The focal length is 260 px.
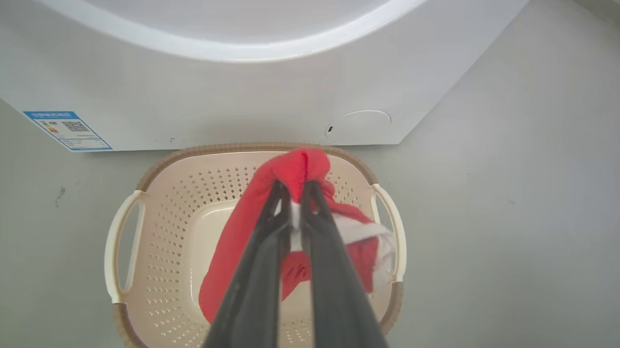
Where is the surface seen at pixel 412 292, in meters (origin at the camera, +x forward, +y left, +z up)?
(0.437, -0.173, -0.201)

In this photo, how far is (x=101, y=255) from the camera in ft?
1.279

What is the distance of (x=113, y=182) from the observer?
1.435ft

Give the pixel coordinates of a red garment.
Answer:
[233, 256]

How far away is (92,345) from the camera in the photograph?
343mm

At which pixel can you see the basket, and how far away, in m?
(204,151), 0.324 m

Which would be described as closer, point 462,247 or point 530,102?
point 462,247

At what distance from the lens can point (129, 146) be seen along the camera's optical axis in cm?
42.3

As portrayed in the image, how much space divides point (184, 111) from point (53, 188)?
30.5 centimetres

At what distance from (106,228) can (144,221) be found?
0.600 feet

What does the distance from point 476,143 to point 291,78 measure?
49.9cm

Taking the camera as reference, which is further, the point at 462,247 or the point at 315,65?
the point at 462,247

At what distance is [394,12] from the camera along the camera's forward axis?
258 millimetres

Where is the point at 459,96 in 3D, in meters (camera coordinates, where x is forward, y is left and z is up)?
(0.660, -0.388, 0.201)

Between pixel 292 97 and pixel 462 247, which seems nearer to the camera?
pixel 292 97

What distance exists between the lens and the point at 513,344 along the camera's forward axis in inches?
16.64

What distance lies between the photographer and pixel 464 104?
0.649 meters

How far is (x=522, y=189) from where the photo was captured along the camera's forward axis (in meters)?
0.560

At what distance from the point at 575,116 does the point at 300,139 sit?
80.5cm
